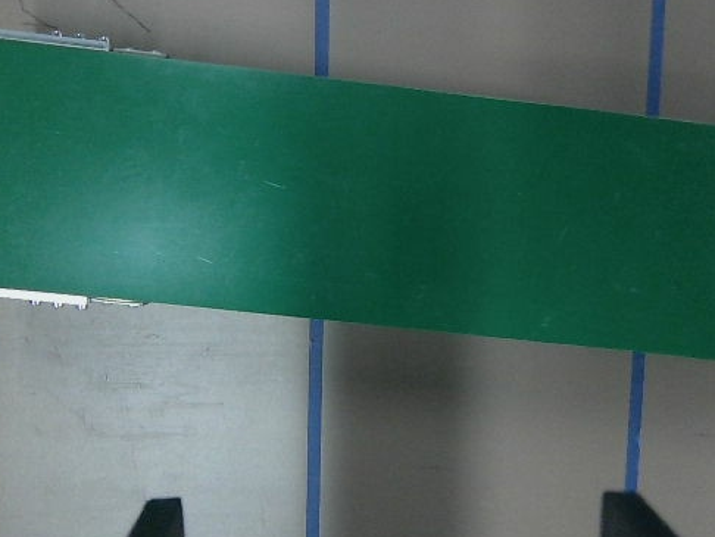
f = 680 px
the point at <164, 321>/the point at <623, 514> closer to camera: the point at <623, 514>
the point at <106, 81>/the point at <425, 396> closer to camera: the point at <106, 81>
3D distance between the point at <106, 81> and the point at <164, 321>: 17.5 cm
measured depth of the point at <31, 342>: 48.7 cm
camera range to the point at <337, 445>: 51.0 cm
camera range to the point at <642, 84>: 50.6 cm
point-to-point distance the point at <623, 514>–the point at <337, 445>: 38.8 cm
the point at <425, 396> to the point at <31, 342> dist: 29.2 cm
